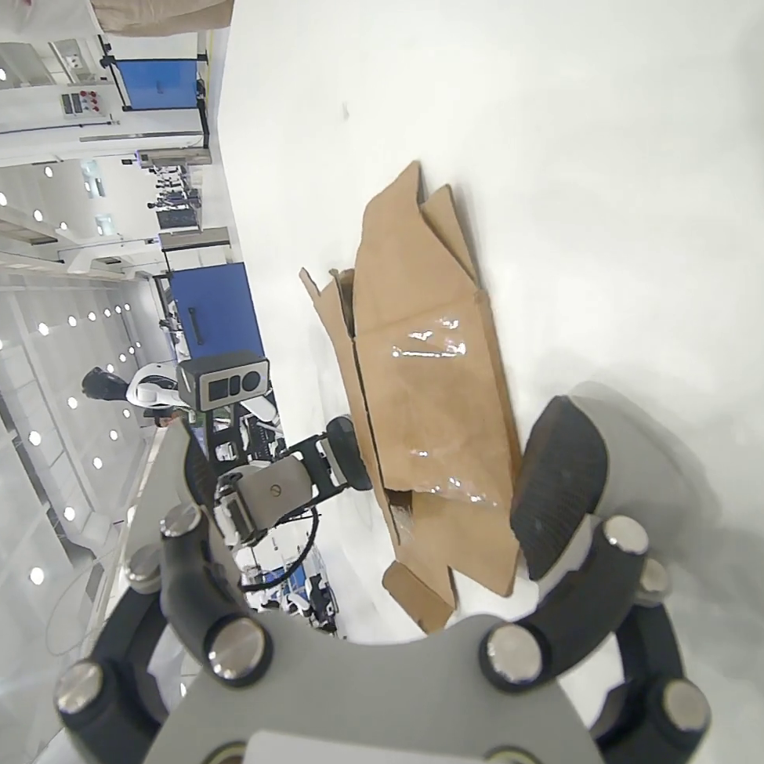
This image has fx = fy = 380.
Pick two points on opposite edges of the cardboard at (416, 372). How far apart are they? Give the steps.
Actual size ~ 18.7 cm
Opposite edges: (371, 201), (472, 577)
Apparent size = sqrt((472 - 371)**2 + (577 - 201)**2) = 389 px
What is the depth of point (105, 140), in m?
4.270
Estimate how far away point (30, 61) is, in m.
4.031
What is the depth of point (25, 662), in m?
3.869
